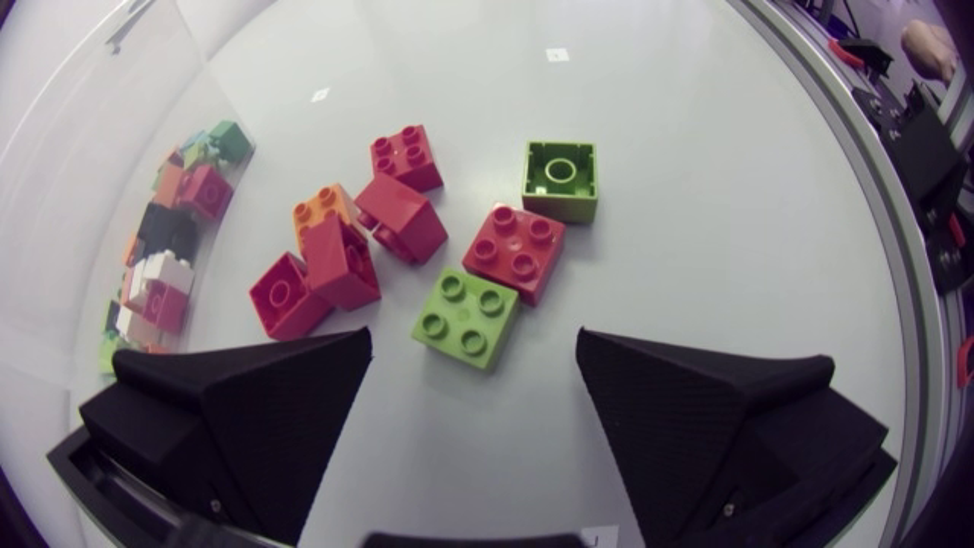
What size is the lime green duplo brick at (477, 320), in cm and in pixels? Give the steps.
Physical size ≈ 3.3 cm
Opposite edges: (428, 299), (507, 334)
Size in pixels = sqrt((507 - 428)^2 + (334 - 299)^2) = 86 px
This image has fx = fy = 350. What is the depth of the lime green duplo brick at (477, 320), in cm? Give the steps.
Distance from the camera = focal length * physical size / size in pixels = 350 * 3.3 / 86 = 13.4 cm
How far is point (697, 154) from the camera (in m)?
0.157
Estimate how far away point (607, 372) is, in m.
0.087
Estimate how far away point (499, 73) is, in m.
0.215
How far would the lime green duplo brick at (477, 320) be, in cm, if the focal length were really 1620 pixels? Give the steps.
Distance from the camera = focal length * physical size / size in pixels = 1620 * 3.3 / 86 = 62.2 cm
